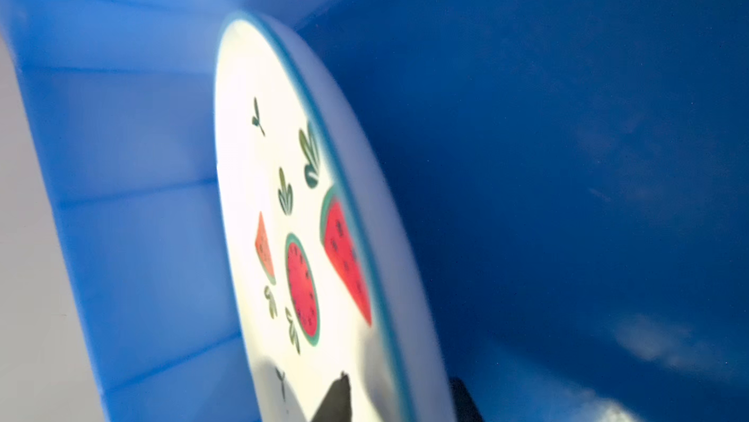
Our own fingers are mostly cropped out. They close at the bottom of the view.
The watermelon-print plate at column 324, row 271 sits 4 cm from the gripper's fingertips.
